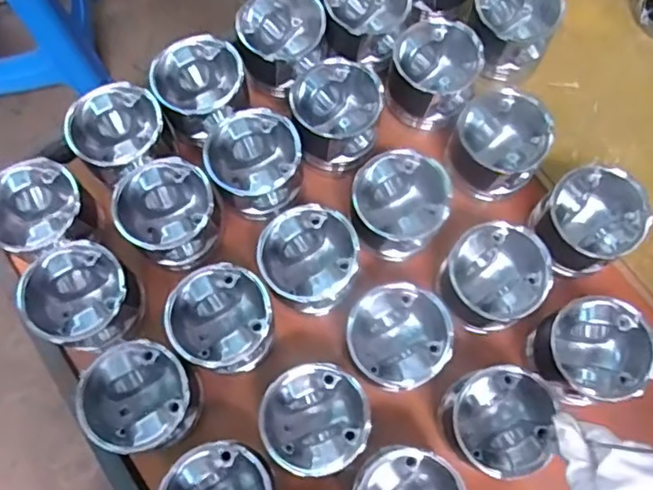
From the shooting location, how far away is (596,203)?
60.9cm

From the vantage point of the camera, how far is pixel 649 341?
1.766 feet

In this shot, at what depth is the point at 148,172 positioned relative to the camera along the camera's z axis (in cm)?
58.1

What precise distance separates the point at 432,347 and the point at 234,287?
197mm

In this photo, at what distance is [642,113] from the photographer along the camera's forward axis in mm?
687

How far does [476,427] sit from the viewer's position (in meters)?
0.558

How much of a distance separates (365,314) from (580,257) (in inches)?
8.56

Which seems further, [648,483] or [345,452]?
[345,452]

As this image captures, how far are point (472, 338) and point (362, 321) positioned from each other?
0.146 metres

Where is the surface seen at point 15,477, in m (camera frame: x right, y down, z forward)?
(-0.611, 0.457, 1.180)

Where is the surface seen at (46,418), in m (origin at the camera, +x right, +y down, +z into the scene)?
(-0.560, 0.346, 1.202)

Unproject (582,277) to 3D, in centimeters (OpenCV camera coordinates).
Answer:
(27.5, 3.5, 64.4)

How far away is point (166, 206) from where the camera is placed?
603 millimetres

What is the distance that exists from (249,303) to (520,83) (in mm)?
401

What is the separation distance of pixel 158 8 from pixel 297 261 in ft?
4.031

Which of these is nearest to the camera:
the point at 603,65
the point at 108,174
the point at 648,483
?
the point at 648,483

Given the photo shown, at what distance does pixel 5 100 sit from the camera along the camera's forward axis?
141.0 centimetres

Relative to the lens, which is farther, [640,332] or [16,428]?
[16,428]

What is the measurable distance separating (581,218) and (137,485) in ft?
1.665

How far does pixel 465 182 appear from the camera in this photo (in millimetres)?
670

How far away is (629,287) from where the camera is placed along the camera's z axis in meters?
0.617

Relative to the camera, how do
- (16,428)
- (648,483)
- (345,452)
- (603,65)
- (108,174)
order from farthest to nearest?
(16,428)
(603,65)
(108,174)
(345,452)
(648,483)

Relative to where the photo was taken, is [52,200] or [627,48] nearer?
[52,200]
